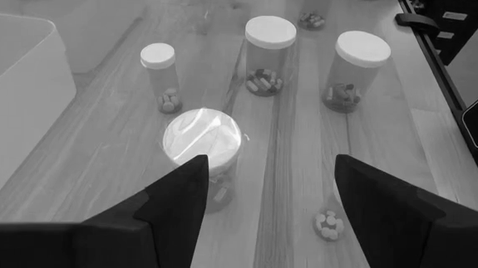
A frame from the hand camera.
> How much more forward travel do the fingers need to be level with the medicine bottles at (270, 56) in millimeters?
Around 144 mm forward.
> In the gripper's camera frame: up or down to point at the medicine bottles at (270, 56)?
Up, in its own frame.
